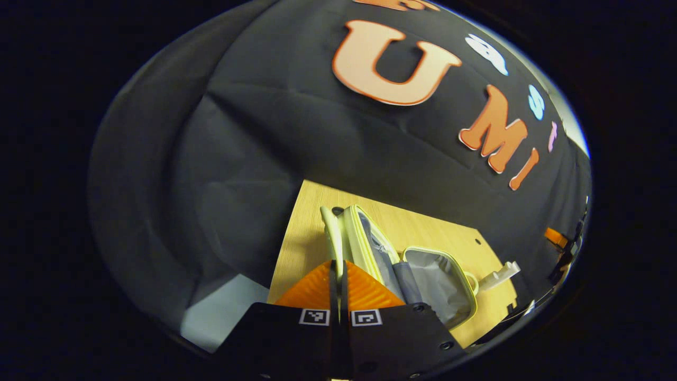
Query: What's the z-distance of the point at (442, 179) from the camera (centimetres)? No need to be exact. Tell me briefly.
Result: Seen from the camera, the point at (442, 179) lies at a depth of 52 centimetres.
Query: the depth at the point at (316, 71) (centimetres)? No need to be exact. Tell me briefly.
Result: From the lens, the point at (316, 71) is about 34 centimetres away.
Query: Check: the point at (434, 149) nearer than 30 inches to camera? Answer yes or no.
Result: yes
